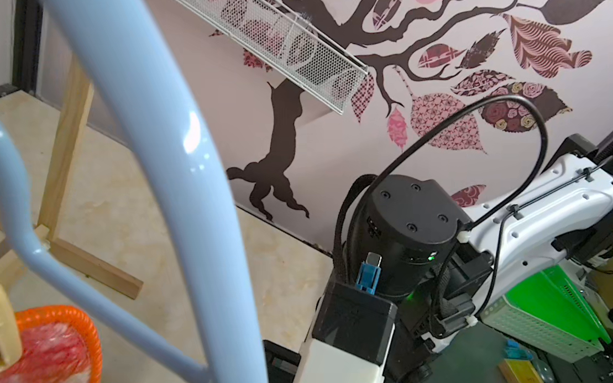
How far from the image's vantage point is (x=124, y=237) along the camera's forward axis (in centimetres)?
56.4

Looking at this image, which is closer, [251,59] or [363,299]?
[363,299]

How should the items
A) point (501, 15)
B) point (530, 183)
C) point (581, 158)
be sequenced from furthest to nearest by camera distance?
1. point (501, 15)
2. point (581, 158)
3. point (530, 183)

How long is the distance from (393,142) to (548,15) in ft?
0.98

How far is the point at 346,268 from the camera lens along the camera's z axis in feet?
0.85

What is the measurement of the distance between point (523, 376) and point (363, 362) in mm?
840

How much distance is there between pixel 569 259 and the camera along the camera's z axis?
436mm

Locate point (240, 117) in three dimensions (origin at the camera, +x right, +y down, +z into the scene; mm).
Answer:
(-134, -137, 750)

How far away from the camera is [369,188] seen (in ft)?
0.81

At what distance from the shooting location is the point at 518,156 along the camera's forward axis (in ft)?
2.39

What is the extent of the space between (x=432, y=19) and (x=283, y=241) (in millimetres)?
457

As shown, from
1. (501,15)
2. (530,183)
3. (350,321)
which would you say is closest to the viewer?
(350,321)

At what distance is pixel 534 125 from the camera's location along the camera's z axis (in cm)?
69.7

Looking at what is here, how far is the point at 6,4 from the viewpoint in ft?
2.13

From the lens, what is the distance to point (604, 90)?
658 mm

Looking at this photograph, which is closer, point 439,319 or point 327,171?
point 439,319

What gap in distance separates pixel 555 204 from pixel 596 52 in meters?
0.42

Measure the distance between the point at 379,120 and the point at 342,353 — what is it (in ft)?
2.02

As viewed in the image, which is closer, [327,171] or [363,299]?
[363,299]

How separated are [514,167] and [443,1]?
0.33 m

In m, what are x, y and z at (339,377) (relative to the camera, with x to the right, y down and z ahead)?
(0.013, 0.070, 0.145)

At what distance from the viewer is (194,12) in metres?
0.65

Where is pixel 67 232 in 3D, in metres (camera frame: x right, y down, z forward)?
(-0.347, 0.057, 0.520)
